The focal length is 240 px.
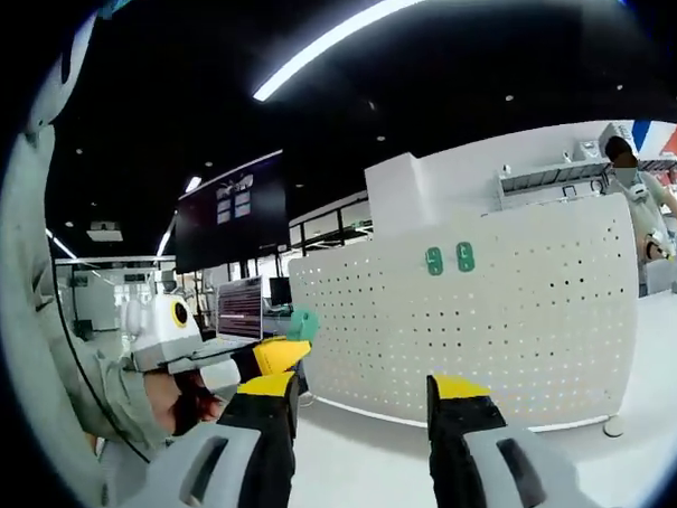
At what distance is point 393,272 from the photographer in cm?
39.9

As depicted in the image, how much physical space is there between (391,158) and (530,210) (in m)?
3.16

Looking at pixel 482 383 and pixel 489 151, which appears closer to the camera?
pixel 482 383

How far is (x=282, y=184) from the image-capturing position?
0.74 meters

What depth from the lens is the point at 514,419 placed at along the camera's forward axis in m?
0.24

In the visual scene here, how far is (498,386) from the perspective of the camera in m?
0.27

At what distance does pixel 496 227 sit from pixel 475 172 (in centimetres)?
272.0

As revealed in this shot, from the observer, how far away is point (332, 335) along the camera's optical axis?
0.49 meters

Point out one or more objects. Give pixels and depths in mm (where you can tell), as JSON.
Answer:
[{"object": "green hook", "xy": [306, 323], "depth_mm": 199}, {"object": "person", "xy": [647, 214]}]

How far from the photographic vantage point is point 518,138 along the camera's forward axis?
6.490 feet

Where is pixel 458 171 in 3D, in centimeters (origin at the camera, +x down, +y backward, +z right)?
(-104.6, -255.8, 146.3)

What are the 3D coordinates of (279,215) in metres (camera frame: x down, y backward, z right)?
(-0.122, -0.729, -0.188)

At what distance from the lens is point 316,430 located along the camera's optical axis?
390 millimetres

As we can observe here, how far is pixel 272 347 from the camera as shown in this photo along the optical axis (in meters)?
0.18

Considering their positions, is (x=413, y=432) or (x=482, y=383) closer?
(x=482, y=383)

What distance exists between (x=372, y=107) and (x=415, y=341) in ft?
8.57

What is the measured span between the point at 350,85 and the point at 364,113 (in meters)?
0.46

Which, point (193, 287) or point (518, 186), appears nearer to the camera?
point (518, 186)
